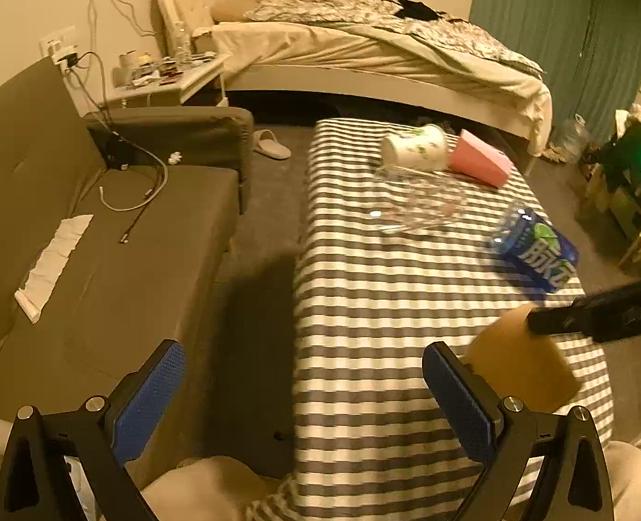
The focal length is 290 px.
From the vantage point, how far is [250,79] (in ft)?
3.910

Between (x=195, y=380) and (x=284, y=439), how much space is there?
0.899 feet

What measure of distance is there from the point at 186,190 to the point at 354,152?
451 millimetres

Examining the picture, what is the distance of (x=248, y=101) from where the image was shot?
1.478 metres

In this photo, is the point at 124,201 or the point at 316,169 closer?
the point at 316,169

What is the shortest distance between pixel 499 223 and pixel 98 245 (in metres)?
0.763

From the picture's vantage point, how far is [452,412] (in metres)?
0.083

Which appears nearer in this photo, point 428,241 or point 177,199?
point 428,241

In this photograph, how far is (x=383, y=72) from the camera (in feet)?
3.753

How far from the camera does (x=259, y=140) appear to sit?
1.293 metres

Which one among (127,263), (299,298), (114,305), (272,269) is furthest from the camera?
(272,269)

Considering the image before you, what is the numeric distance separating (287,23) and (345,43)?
1.002 feet

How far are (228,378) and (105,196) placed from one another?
605mm

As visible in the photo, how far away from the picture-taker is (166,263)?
51.9cm

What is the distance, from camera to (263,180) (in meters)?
1.150

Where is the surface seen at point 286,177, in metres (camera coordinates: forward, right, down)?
(1.176, -0.143, -0.352)

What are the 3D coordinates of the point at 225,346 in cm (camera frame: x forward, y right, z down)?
(72.5, -25.5, 23.2)

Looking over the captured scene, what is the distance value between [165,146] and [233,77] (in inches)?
30.00

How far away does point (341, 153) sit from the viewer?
40.7 cm

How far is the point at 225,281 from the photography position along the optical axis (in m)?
0.848

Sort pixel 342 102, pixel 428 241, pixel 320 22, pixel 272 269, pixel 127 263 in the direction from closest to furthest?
pixel 428 241
pixel 127 263
pixel 272 269
pixel 320 22
pixel 342 102

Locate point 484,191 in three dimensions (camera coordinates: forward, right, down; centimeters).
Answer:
(39.3, 26.0, -10.8)

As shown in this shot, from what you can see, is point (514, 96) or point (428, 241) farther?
point (514, 96)
